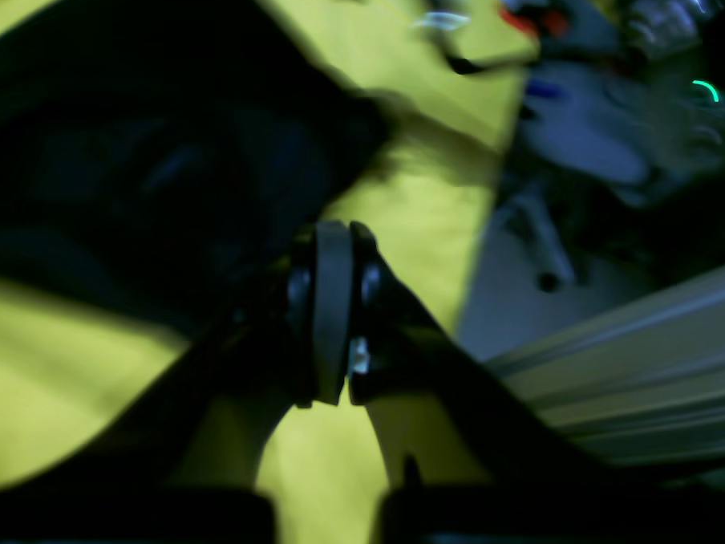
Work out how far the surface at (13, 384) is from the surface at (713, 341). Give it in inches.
Approx. 11.7 in
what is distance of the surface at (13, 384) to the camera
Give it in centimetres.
Approx. 17.2 cm
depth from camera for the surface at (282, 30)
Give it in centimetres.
Approx. 32.6 cm
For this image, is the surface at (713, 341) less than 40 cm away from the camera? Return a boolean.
True
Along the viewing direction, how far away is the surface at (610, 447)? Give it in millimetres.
Approx. 216 mm
